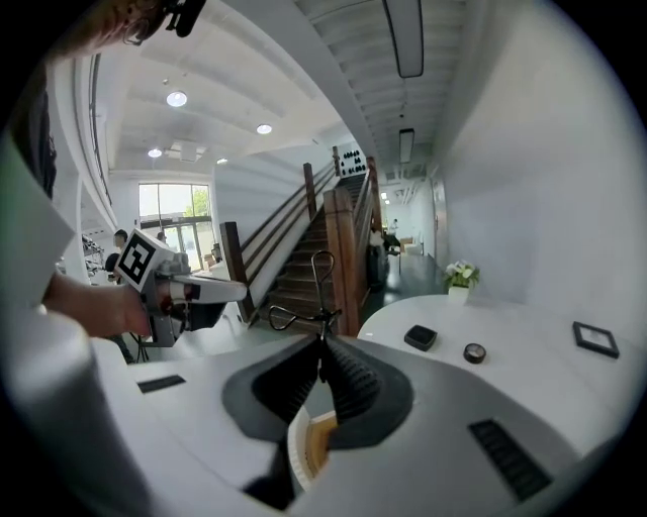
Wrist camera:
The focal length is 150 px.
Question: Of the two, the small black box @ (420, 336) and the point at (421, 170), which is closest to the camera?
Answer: Pretty sure it's the small black box @ (420, 336).

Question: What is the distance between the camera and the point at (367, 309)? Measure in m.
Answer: The depth is 1.871 m.

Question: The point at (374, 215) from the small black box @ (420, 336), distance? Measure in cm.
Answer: Straight line: 260.4 cm.

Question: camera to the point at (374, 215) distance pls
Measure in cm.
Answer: I'd estimate 263.7 cm.

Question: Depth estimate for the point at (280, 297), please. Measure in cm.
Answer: The camera is 181.8 cm from the point at (280, 297).

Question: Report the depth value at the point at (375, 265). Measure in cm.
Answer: About 223.3 cm.

